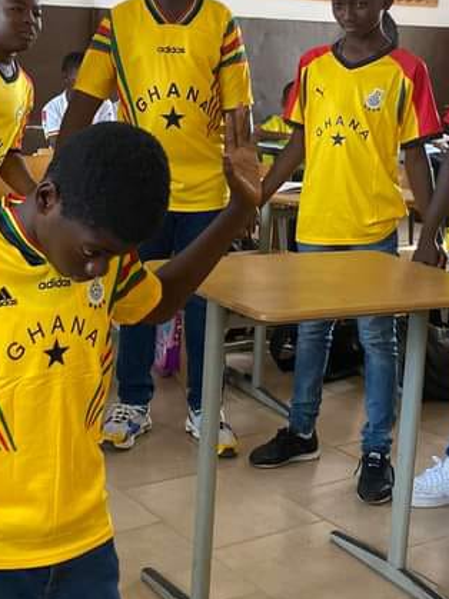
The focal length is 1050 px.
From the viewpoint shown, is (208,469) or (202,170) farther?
(202,170)

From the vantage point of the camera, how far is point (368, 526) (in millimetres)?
3019

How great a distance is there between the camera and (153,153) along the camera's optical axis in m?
1.56

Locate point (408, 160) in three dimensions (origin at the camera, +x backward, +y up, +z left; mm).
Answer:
(-3281, 431, -566)

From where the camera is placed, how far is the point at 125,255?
1.77 m

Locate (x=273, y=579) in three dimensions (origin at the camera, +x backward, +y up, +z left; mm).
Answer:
(-2679, -682, -116)

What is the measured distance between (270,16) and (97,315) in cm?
690

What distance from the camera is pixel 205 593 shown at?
2.43 metres

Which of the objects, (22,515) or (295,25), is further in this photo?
(295,25)

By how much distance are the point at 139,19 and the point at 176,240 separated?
705 mm

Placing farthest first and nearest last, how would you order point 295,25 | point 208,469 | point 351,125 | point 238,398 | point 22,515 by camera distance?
point 295,25 > point 238,398 > point 351,125 > point 208,469 > point 22,515

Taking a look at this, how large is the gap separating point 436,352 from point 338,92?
1.37m

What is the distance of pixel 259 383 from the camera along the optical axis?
414 cm

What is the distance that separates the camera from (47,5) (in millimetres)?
6940

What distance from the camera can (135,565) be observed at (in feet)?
8.78

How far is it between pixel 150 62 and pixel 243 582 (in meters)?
1.54

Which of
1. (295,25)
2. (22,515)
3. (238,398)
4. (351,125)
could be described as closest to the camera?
(22,515)

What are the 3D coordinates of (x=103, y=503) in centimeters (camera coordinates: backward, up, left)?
(-186, -35, 21)

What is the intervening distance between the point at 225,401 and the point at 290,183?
1333mm

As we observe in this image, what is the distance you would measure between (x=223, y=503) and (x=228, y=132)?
4.64 ft

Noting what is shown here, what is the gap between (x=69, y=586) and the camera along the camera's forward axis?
1815 millimetres

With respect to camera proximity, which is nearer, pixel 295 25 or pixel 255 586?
pixel 255 586

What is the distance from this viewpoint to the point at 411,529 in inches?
120
